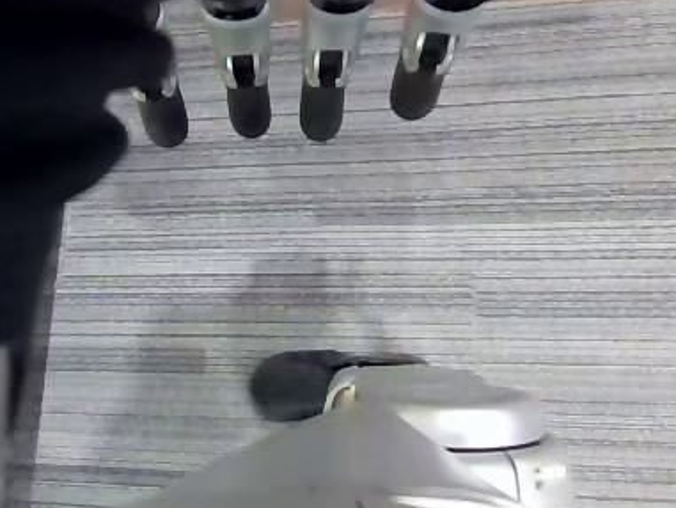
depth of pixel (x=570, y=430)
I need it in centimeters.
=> approx. 57.5 cm
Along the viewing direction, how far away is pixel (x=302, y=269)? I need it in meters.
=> approx. 0.576 m
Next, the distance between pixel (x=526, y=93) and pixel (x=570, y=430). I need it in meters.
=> approx. 0.333 m
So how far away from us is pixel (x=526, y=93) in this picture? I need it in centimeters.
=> approx. 61.5 cm
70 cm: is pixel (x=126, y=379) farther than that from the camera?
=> no
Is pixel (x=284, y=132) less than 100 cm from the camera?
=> yes
